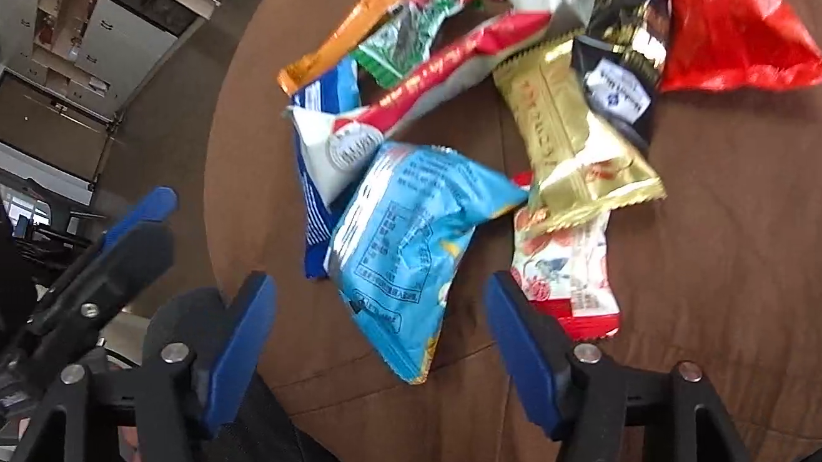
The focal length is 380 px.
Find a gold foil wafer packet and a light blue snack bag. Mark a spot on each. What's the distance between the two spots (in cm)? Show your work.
Gold foil wafer packet: pixel (569, 191), depth ≈ 10.3 cm
Light blue snack bag: pixel (402, 234), depth ≈ 12.8 cm
Gap in the image plane ≈ 5.0 cm
Depth gap = 12.8 − 10.3 = 2.5 cm
Distance = √(gap in the image plane² + depth gap²) = √(5.0² + 2.5²) = 5.6 cm
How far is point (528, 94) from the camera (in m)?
0.127
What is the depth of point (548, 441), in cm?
9.6
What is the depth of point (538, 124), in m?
0.118
